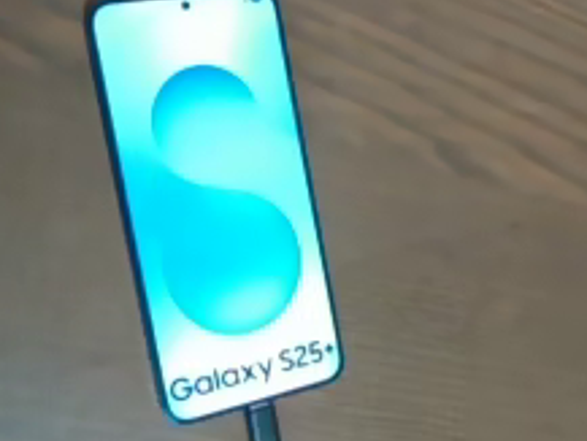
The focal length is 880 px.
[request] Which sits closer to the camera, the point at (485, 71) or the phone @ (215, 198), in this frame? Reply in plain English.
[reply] In the depth comparison of the point at (485, 71) and the phone @ (215, 198), the closer one is the phone @ (215, 198).
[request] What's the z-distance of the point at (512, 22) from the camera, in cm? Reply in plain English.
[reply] Seen from the camera, the point at (512, 22) lies at a depth of 40.1 centimetres.
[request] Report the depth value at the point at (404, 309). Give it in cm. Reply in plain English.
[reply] From the viewpoint of this photo, the point at (404, 309) is 37.2 centimetres away.
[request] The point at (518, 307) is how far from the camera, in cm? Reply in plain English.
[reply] The distance from the camera to the point at (518, 307) is 39.7 centimetres.
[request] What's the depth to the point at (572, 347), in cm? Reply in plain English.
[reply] From where the picture was taken, the point at (572, 347) is about 40.9 centimetres away.
